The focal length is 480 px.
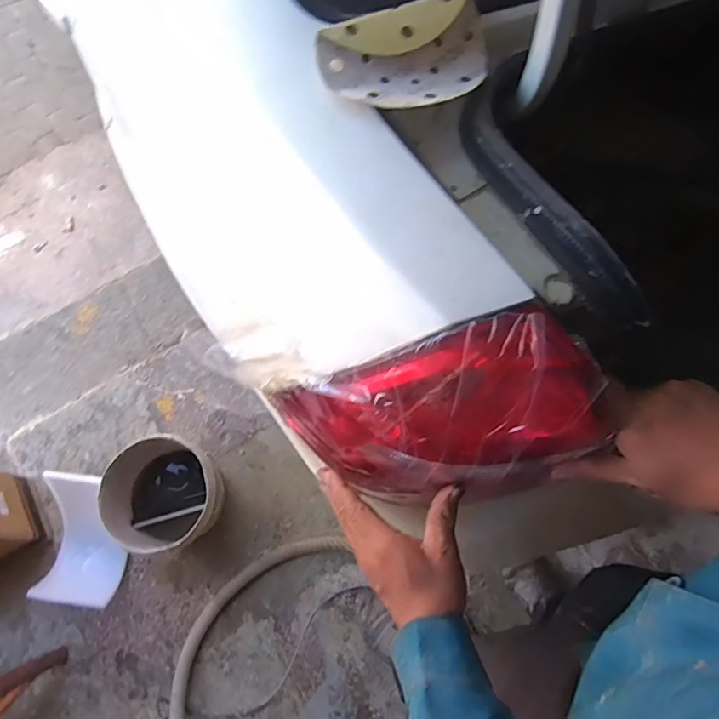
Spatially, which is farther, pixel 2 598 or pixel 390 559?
pixel 2 598

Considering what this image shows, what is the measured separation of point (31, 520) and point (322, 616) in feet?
2.611

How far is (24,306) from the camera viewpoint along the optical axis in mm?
1515

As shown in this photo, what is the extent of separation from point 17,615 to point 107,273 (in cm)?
102.0

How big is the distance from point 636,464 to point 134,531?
1.157 metres

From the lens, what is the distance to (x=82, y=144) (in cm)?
189.3

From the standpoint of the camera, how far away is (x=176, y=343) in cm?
145.8

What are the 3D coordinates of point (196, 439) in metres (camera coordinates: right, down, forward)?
(-0.471, 0.229, 1.355)

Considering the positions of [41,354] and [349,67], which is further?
[41,354]

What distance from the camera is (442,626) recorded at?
42.3cm

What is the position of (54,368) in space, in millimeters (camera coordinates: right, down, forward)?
(-933, 28, 1404)

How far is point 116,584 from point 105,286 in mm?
912

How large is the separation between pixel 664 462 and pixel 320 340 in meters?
0.277

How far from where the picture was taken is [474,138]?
397 millimetres

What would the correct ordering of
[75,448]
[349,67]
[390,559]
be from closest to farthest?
[349,67]
[390,559]
[75,448]

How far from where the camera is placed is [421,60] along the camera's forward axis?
401 mm

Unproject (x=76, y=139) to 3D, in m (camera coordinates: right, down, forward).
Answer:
(-1.200, -0.929, 1.913)

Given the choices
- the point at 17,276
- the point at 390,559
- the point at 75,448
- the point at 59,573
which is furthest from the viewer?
the point at 17,276

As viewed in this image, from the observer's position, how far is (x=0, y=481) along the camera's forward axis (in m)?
1.151

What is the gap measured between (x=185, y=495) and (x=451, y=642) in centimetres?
98.7

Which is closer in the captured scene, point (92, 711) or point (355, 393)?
point (355, 393)

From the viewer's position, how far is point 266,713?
1188 millimetres

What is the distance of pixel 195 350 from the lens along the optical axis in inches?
57.17
